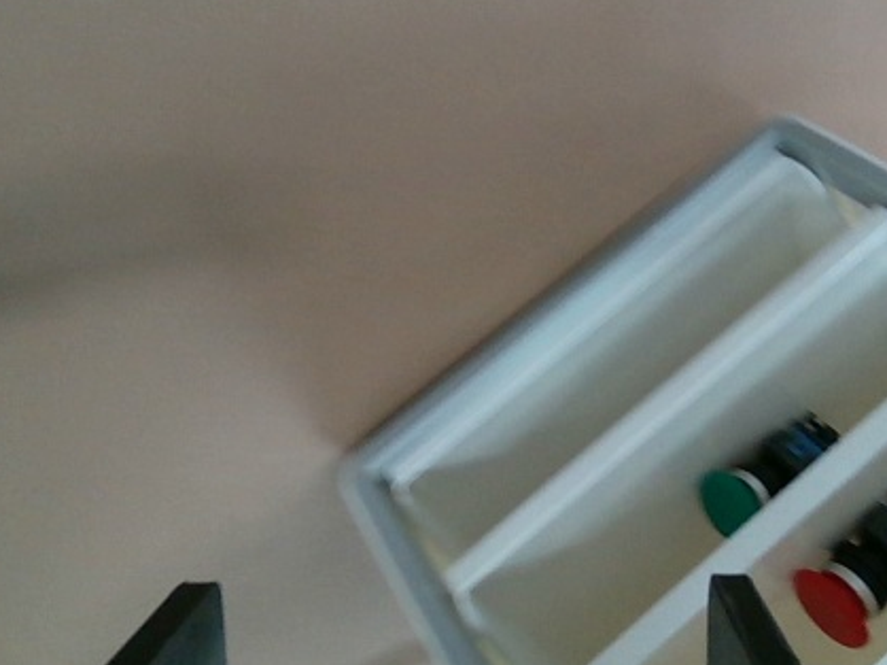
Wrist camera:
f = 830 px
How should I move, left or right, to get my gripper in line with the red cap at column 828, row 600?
right
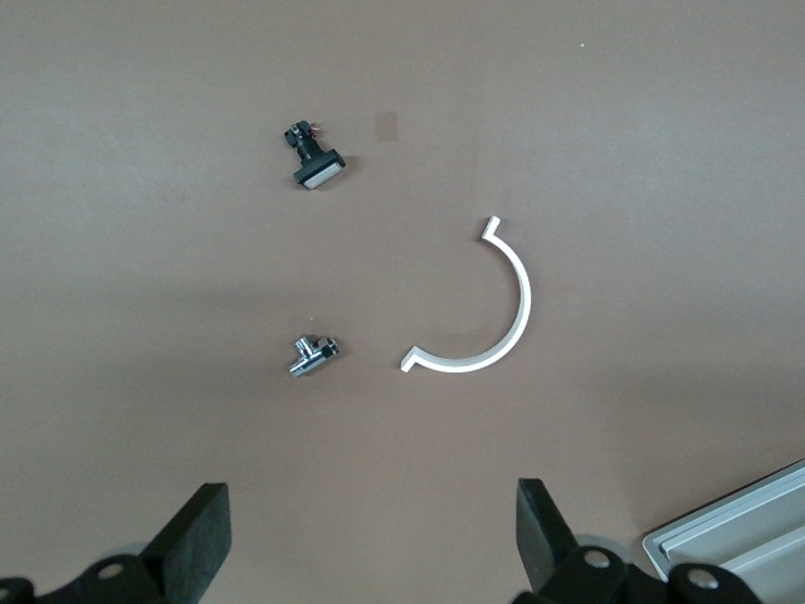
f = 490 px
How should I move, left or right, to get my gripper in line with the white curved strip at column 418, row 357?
right
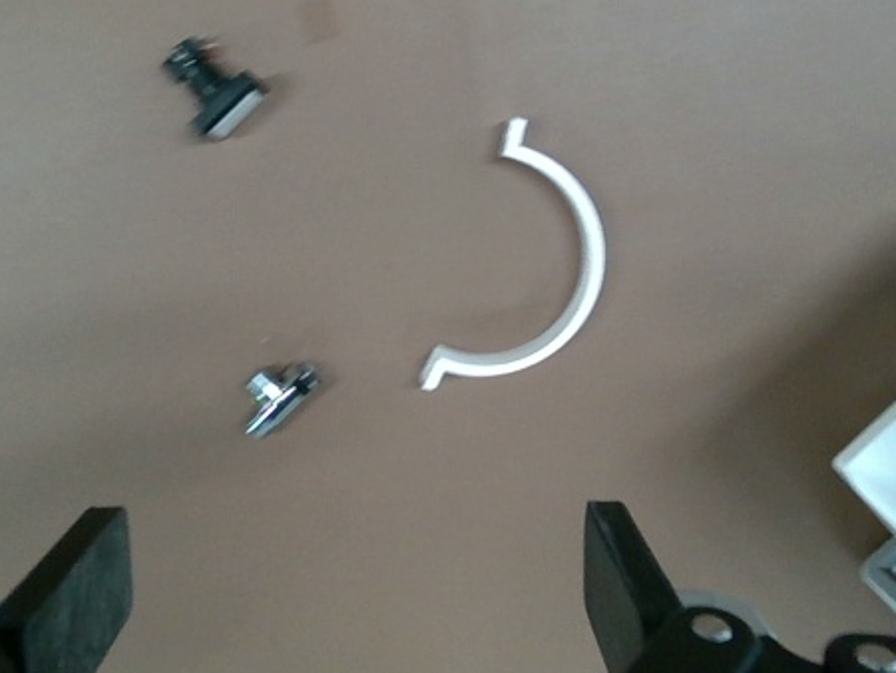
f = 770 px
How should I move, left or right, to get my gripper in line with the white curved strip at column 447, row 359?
right
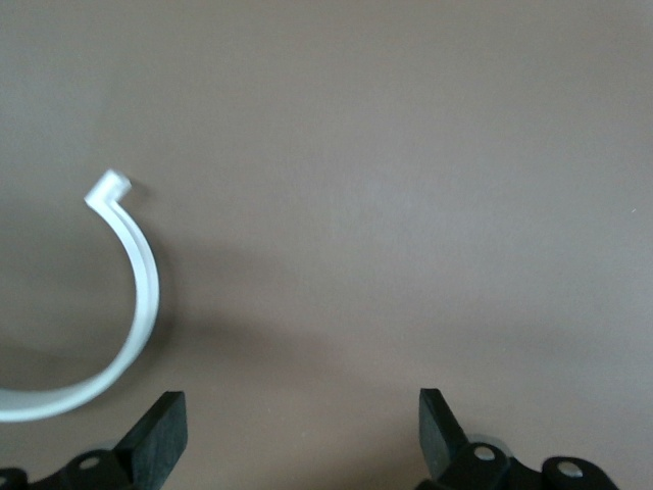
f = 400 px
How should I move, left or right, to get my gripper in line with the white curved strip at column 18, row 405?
left
